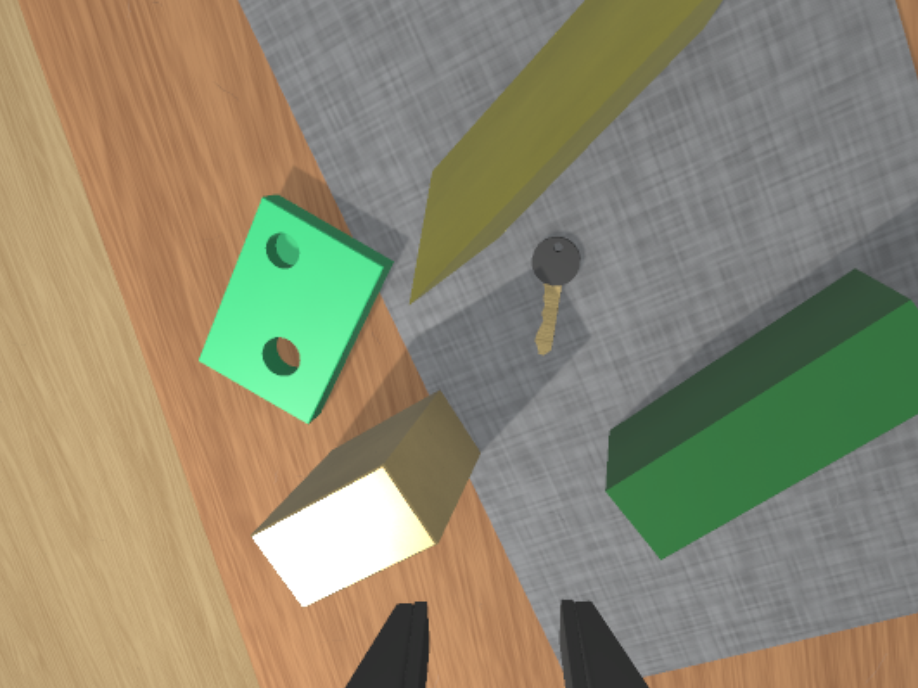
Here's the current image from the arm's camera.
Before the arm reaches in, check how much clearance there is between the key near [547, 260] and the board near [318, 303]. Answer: 6.3 cm.
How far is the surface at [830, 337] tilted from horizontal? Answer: 89°.
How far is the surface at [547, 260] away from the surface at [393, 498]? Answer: 12.2 cm.
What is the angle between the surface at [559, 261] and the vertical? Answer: 89°.
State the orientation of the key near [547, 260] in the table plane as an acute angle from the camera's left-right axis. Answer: 87°.
